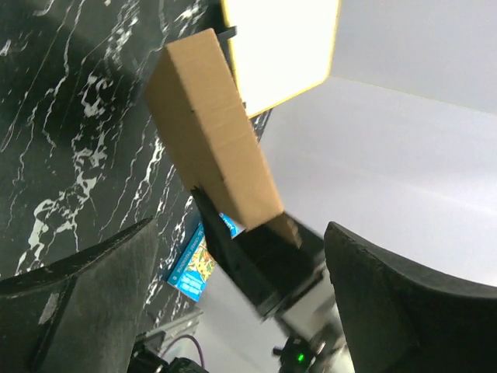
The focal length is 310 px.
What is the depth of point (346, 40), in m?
0.698
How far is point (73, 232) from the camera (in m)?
0.340
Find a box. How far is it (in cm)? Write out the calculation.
Location: (204, 126)
Endpoints: (169, 43), (248, 229)
Span in pixels = √((248 − 169)² + (229 − 43)²) = 202 px
True span ≈ 13.0 cm
Depth = focal length × true span ÷ span in pixels = 310 × 13.0 ÷ 202 = 20.0 cm
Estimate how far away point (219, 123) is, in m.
0.196
